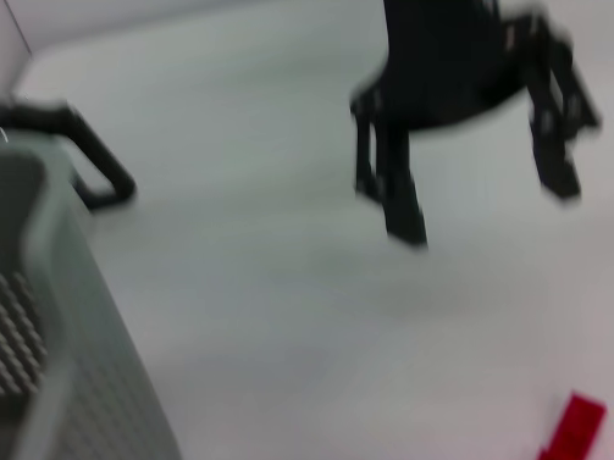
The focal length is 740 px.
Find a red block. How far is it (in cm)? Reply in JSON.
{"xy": [570, 434], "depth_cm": 34.3}
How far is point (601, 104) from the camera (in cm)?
53.9
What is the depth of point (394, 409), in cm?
38.3
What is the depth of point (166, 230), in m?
0.558
